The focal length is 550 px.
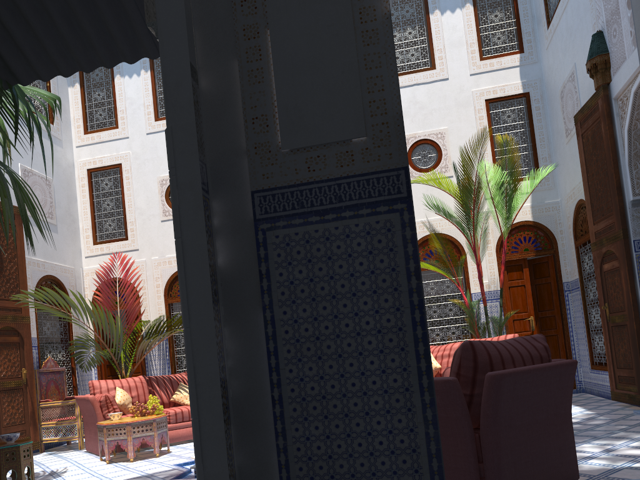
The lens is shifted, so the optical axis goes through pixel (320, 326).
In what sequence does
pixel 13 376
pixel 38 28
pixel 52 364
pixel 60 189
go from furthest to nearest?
pixel 60 189, pixel 52 364, pixel 13 376, pixel 38 28

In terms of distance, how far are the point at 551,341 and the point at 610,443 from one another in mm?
2977

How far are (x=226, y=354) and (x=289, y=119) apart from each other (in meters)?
0.73

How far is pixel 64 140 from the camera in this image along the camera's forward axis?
675 cm

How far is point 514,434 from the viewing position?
216 centimetres

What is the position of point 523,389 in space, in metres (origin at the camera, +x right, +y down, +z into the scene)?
(0.81, 0.25, 2.17)

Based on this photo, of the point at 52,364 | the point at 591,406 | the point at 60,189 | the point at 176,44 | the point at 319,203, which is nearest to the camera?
the point at 176,44

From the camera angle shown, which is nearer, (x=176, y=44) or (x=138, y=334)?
(x=176, y=44)

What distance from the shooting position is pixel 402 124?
1.59 m

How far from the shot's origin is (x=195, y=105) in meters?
1.65

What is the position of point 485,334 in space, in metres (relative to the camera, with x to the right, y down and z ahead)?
(1.82, 0.08, 5.99)

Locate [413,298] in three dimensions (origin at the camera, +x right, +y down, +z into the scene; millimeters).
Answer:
(268, -80, 1569)

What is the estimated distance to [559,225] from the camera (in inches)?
232

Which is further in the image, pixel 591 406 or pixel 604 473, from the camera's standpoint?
pixel 591 406

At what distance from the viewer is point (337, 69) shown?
1.63 m

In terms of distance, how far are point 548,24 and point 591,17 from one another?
4.33 feet

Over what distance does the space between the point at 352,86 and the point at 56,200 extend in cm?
587

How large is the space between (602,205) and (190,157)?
160 inches

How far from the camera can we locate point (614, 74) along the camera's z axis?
4.15 m

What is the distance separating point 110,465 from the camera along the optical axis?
4.29m

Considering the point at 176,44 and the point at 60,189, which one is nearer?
the point at 176,44

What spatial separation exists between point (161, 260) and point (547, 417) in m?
5.36

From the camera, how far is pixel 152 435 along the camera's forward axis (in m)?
4.47
